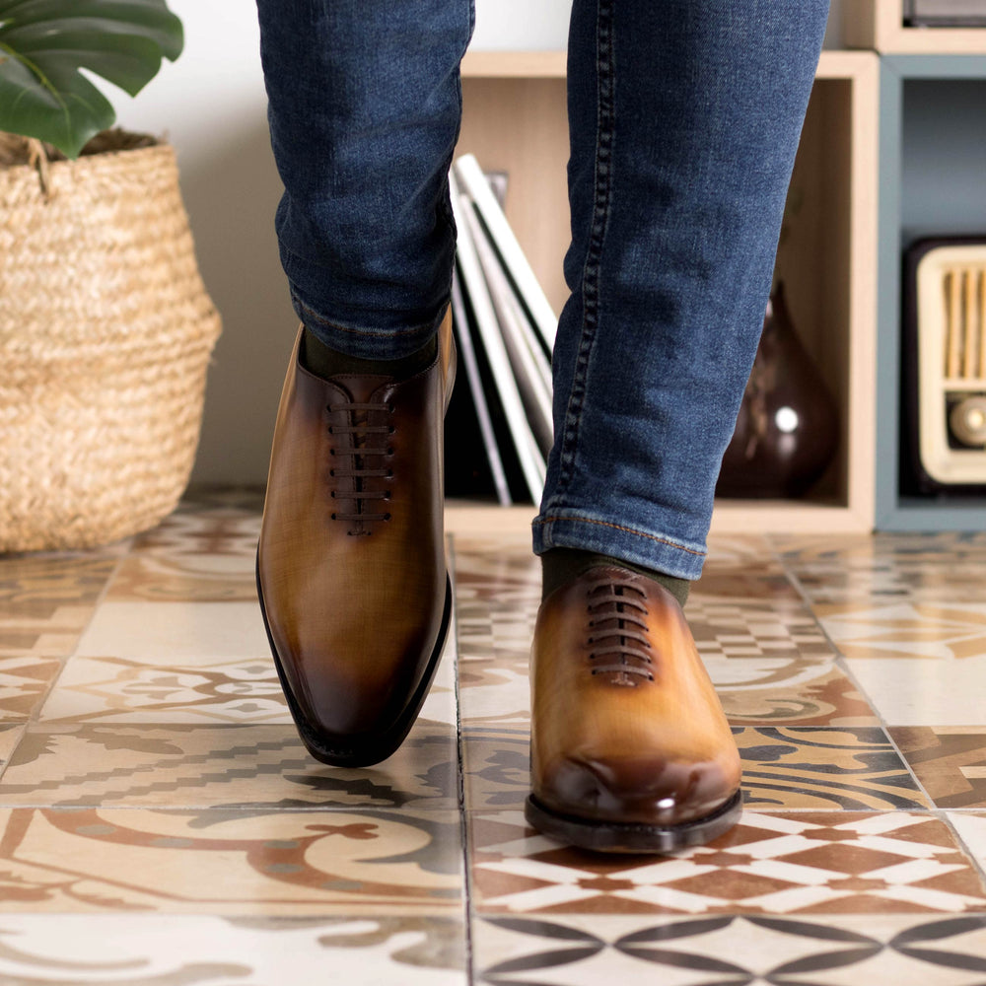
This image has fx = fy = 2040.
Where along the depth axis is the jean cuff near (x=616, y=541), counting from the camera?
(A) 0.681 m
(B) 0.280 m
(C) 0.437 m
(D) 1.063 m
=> D
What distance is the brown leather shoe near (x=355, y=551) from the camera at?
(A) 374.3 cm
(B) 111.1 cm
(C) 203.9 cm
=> B
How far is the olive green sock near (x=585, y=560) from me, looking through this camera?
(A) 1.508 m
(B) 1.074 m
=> B
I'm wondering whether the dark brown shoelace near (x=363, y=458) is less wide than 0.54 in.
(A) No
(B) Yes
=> A
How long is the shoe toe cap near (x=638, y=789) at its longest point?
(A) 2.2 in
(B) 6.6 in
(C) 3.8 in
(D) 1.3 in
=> C
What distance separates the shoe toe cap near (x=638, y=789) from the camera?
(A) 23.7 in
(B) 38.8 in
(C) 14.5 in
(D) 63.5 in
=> B
